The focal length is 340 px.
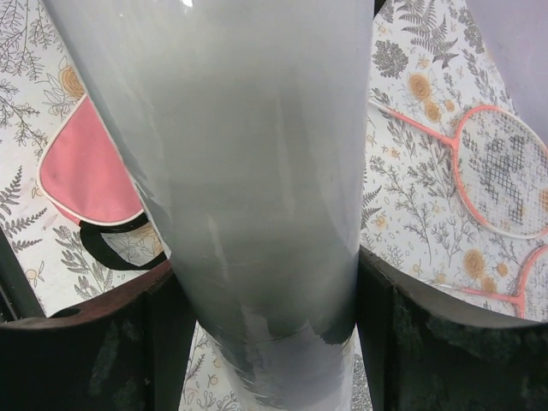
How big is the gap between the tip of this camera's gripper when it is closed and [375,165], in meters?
0.319

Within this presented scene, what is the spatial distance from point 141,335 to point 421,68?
0.529 meters

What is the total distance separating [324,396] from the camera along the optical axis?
13.5 centimetres

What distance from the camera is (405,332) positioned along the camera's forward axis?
8.1 centimetres

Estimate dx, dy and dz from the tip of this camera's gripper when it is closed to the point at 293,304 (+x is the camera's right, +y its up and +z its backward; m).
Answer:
(0.006, -0.007, 0.055)

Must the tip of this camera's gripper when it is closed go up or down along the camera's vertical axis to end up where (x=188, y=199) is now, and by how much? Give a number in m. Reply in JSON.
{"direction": "up", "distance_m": 0.022}

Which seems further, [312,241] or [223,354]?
[223,354]

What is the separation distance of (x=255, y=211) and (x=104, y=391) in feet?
0.156

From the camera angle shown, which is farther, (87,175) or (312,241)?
(87,175)

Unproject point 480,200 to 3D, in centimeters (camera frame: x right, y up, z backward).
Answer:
(29.7, 1.2, -48.5)

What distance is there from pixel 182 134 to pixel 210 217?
20mm

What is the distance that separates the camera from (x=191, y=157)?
0.065 m

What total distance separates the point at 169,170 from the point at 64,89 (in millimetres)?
329

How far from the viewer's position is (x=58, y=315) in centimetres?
7.3

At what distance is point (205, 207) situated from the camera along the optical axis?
0.236ft

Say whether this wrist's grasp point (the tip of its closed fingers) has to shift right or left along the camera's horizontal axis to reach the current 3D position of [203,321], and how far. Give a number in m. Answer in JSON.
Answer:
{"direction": "left", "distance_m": 0.023}

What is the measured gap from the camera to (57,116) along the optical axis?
1.028ft

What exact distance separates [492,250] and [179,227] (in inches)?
20.76

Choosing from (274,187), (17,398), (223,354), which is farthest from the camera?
(223,354)

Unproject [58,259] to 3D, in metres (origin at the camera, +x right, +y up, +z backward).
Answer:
(-0.195, -0.045, -0.297)

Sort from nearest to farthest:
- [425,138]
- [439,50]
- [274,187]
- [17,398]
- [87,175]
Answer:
[17,398], [274,187], [87,175], [425,138], [439,50]

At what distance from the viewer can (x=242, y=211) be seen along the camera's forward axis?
0.072m

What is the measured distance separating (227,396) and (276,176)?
326 millimetres

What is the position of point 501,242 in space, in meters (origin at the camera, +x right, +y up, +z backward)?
(0.330, -0.050, -0.489)

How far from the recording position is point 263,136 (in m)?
0.063

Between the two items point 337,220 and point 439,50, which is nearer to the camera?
point 337,220

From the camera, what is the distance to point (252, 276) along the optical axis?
0.085 meters
